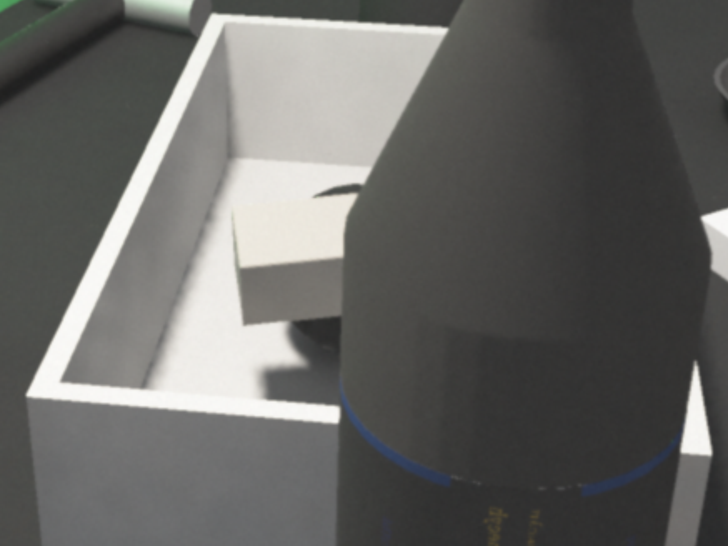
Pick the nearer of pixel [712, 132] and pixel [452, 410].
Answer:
pixel [452, 410]
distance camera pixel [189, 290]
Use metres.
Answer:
0.624 meters
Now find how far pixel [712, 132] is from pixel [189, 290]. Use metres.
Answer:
0.303 meters
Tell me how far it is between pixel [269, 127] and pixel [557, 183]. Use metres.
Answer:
0.451 meters
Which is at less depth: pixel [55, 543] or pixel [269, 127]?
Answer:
pixel [55, 543]
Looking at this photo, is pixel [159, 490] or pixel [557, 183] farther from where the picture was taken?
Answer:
pixel [159, 490]
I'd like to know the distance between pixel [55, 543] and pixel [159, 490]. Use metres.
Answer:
0.043 meters
